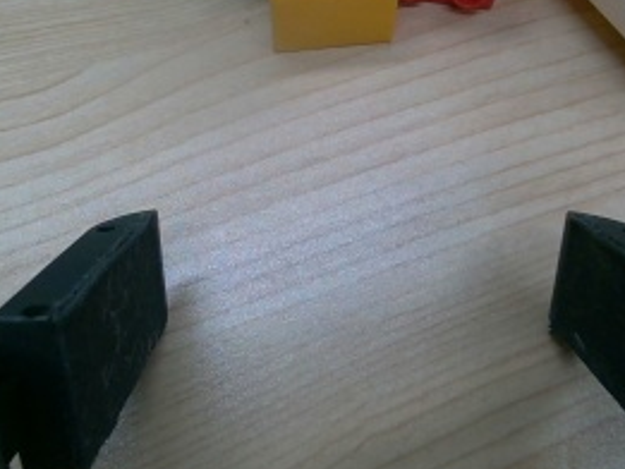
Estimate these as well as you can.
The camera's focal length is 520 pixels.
> depth from camera for the surface at (477,352)
No need to be exact. Reply in plain English.
Maybe 101 mm.
> am i right that the surface at (3,187) is further from camera than the surface at (324,467)
Return a boolean.
True
> Which object lies further away from the lens, the surface at (484,27) or the surface at (520,269)? Reply in plain English.
Looks like the surface at (484,27).
> Find the distance between the surface at (37,104) and the camera. No need to be exact. Reply in plain English.
About 127 mm.
> i need the depth for the surface at (492,276)
No need to be exact. Reply in plain English.
The surface at (492,276) sits about 108 mm away.
> How far off is the surface at (37,104) from the surface at (324,467)? No need to be exact. Reply in plain English.
They're about 107 mm apart.
